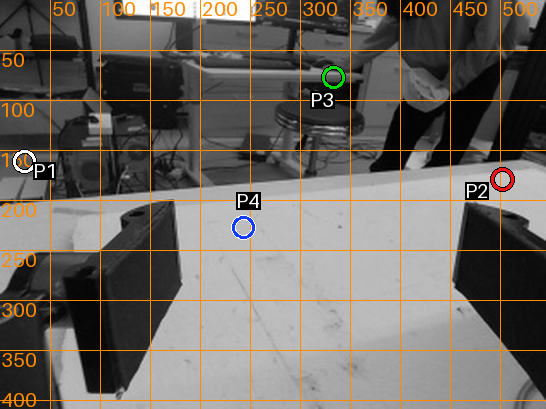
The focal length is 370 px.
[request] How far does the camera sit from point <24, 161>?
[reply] Its depth is about 2.13 m.
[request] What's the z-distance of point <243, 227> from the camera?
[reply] Close to 0.42 m.
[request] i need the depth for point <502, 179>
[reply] 0.63 m, roughly.
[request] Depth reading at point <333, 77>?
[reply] 1.65 m, roughly.
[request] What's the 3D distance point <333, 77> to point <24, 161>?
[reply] Close to 1.78 m.
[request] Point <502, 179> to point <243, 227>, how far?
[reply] Straight line: 0.49 m.
